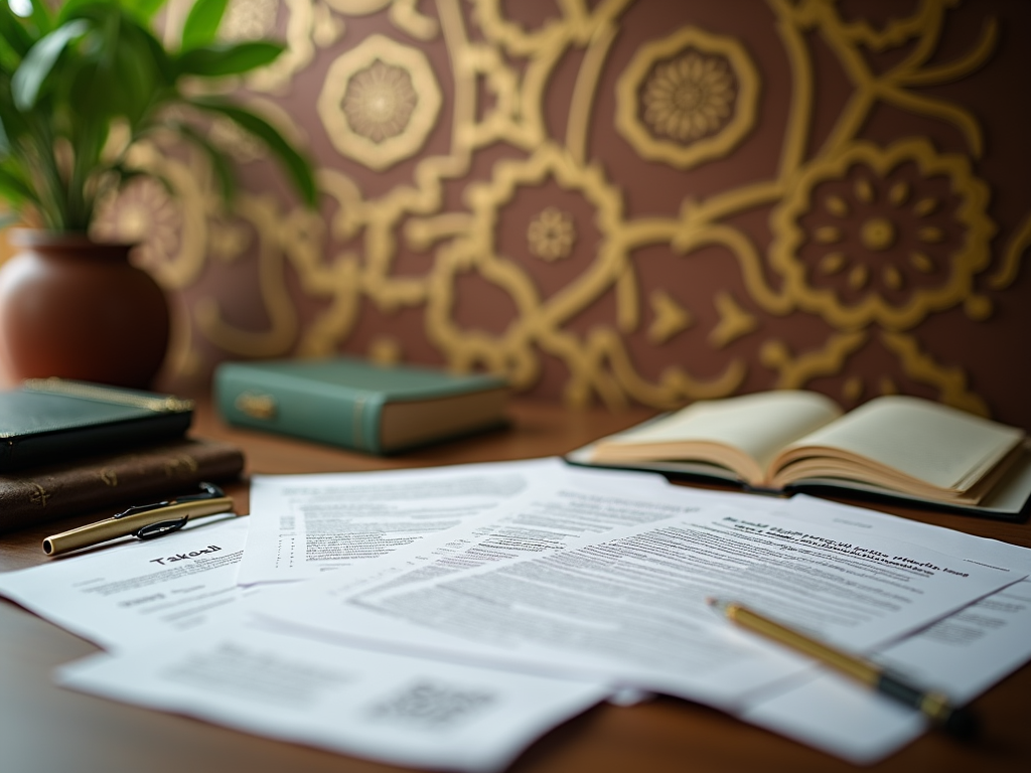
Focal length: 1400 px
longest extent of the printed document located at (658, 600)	0.292 metres
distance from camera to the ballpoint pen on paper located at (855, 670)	0.480 metres
